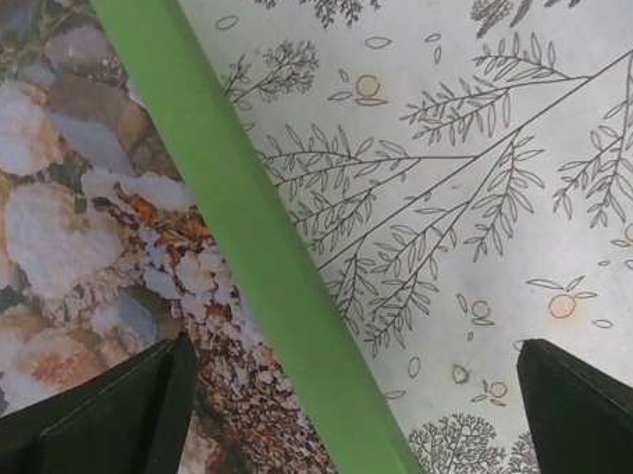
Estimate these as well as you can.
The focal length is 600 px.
Question: Please determine how far apart point <530, 200> and point <156, 388> are. [inches] Round it.
Answer: 5

Question: Please determine how far apart point <280, 13> and point <527, 373> are. [inches] Round it.
Answer: 5

Question: Please determine how far apart point <484, 100> and point <220, 377> are. [inches] Round it.
Answer: 5

Question: I wonder if point <156, 388> is further away from the camera than point <220, 377>. Reply YES or NO.
Answer: NO

Question: How big is the depth gap between point <530, 200> and point <527, 373>? [inches] Round it.
Answer: 2

Question: Find the depth of point <484, 100>. [inches] Round it.
Answer: 8

